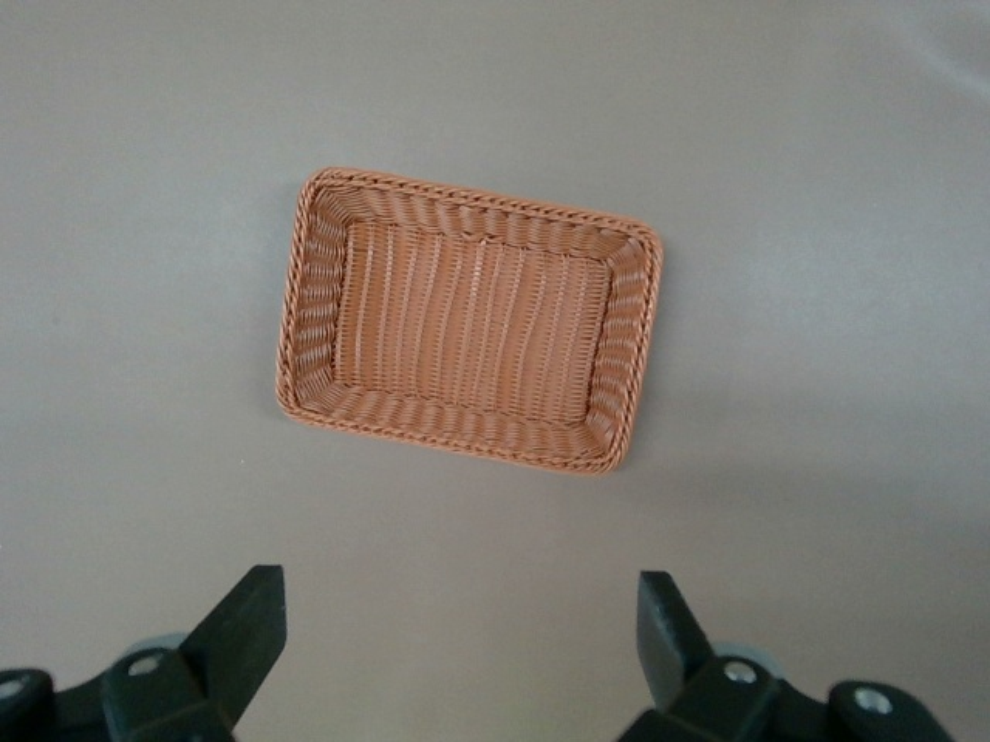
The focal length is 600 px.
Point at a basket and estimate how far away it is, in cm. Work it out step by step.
Location: (461, 320)
Edges: (287, 289), (645, 353)
Apparent size = sqrt((645 - 287)^2 + (353 - 289)^2) = 364 px
True size: about 34.3 cm
Distance = focal length * true size / apparent size = 600 * 34.3 / 364 = 56.5 cm
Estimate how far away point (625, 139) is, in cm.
60.4
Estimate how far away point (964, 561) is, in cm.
63.7
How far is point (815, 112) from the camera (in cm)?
59.5
